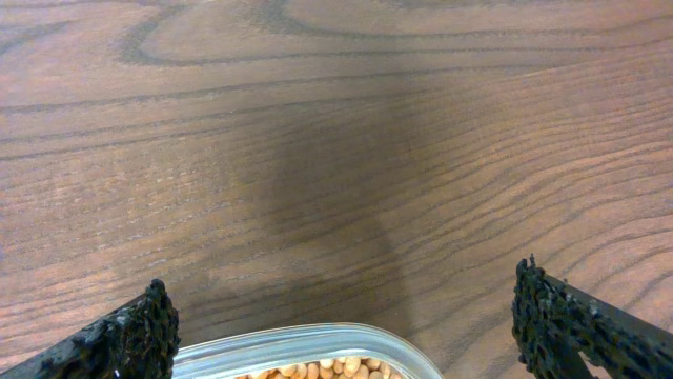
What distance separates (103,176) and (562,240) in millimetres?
287

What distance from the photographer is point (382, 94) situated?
0.761ft

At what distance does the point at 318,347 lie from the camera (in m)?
0.127

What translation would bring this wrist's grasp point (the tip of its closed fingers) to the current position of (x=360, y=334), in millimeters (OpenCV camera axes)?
(10, 21, 34)

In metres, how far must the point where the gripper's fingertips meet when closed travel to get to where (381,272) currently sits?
0.111

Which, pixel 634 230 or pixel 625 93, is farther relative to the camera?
pixel 625 93

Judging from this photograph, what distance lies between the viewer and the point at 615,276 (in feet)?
0.690

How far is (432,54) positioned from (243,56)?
133 millimetres

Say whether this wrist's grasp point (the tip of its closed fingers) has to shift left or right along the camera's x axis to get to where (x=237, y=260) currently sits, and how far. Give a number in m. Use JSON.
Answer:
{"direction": "left", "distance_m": 0.056}

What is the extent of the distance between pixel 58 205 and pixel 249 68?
0.469 feet

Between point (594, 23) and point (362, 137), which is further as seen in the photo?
point (594, 23)

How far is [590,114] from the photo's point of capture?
0.239m

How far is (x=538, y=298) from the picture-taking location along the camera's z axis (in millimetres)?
81

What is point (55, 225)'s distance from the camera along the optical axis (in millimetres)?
196

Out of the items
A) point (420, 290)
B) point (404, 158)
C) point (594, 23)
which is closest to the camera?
point (420, 290)

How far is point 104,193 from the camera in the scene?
203mm

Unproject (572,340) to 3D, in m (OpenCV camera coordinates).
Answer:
(0.048, 0.030, 0.067)

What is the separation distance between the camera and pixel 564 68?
0.814ft

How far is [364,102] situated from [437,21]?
89 millimetres

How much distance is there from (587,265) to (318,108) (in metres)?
0.197

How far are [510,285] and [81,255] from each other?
0.252 meters

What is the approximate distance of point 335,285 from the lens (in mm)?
198

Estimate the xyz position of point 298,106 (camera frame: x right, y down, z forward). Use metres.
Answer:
(-0.023, -0.053, 0.226)

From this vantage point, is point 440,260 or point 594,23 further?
point 594,23

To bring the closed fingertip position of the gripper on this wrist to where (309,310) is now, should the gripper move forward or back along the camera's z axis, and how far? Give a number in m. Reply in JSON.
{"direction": "forward", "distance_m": 0.099}

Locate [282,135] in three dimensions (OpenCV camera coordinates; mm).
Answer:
(-33, -34, 220)

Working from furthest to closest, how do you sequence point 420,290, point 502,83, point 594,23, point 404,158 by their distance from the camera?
point 594,23 > point 502,83 > point 404,158 > point 420,290
